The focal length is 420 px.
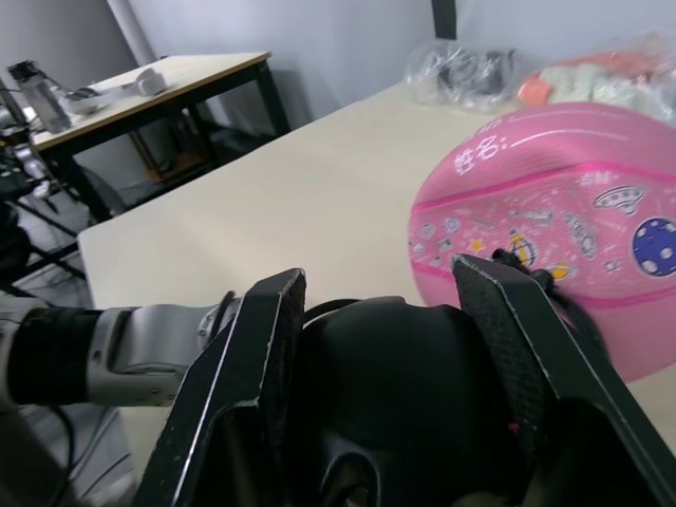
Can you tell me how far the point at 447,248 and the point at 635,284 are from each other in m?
0.10

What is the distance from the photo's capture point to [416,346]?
76mm

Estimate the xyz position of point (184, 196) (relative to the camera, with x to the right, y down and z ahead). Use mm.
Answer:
(-275, -94, 741)

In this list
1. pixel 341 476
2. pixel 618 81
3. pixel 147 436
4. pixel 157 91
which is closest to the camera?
pixel 341 476

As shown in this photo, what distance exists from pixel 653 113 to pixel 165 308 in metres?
0.54

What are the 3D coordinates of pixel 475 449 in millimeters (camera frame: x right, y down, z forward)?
(21, 31, 63)

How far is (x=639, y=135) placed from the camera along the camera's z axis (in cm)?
20.5

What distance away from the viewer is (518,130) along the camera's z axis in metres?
0.23

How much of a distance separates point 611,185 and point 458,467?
0.625 feet

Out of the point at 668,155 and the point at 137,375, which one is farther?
the point at 137,375

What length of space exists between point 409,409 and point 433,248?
8.51 inches

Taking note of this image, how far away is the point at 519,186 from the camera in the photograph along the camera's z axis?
222 mm

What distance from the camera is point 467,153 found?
0.24 meters

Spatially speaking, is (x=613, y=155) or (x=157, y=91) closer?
(x=613, y=155)

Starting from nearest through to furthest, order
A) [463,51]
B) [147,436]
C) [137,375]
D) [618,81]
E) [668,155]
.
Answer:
[668,155]
[137,375]
[147,436]
[618,81]
[463,51]

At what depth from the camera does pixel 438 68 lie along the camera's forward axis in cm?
74.7

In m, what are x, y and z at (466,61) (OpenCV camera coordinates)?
(0.221, -0.321, 0.700)

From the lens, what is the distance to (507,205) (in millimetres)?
231

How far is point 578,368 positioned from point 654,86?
57.1 cm

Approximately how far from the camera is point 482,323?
81 mm

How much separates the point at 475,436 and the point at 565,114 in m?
0.22

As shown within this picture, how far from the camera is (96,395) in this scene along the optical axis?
25.1 cm

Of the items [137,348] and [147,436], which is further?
[147,436]
